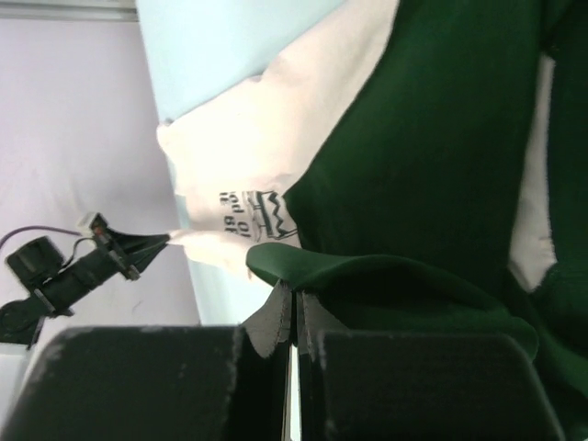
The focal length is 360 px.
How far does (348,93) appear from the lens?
274 mm

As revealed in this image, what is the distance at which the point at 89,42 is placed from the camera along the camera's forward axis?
0.65 meters

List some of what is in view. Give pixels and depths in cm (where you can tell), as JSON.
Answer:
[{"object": "green cloth", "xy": [433, 139], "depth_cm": 22.6}, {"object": "cream cloth", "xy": [249, 156]}, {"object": "green fabric", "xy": [303, 269]}]

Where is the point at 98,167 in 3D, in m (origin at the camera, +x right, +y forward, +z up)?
(-0.409, 0.709, 0.117)

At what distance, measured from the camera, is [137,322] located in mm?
839

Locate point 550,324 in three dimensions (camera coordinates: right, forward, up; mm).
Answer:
(145, 202, -57)

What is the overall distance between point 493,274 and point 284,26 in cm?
28.9

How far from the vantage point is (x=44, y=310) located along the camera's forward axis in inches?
21.62

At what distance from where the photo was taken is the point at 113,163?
0.72 meters

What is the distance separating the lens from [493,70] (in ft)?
0.64

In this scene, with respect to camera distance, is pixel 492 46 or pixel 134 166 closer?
pixel 492 46

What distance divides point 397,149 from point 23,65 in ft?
2.27

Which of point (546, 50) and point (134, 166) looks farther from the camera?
point (134, 166)

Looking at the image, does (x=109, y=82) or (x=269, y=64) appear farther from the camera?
(x=109, y=82)

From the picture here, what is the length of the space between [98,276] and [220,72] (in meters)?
0.40

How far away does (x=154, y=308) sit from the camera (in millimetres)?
856

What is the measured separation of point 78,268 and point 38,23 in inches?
16.95

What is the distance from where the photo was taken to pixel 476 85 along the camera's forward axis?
203mm
